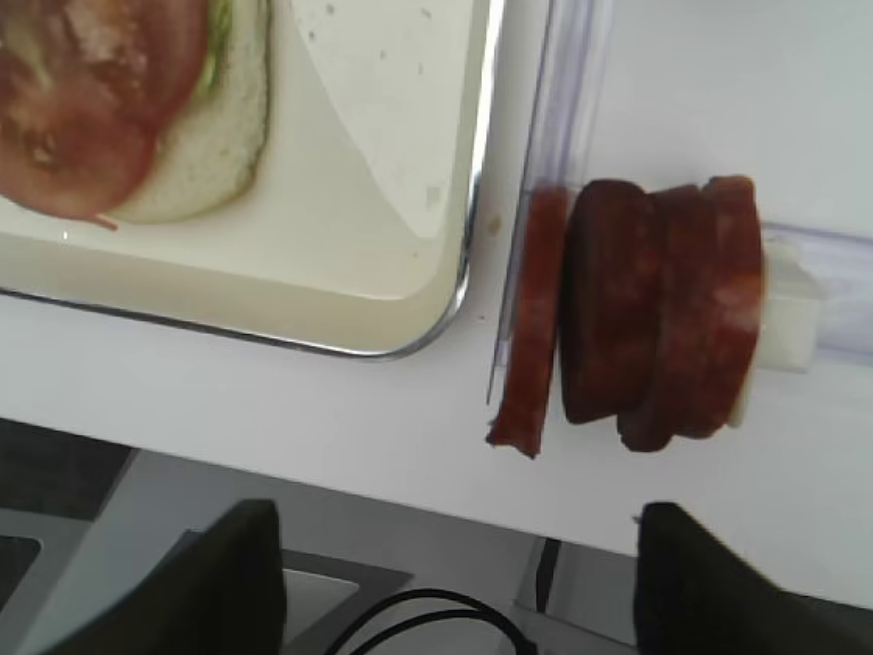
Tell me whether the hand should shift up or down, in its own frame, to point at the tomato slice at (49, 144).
Up.
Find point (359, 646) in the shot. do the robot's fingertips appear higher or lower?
Higher.
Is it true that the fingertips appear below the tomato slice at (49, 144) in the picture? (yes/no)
Yes.
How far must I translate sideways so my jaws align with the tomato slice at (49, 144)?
112 millimeters to the left.
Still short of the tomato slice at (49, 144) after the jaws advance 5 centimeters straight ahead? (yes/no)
Yes
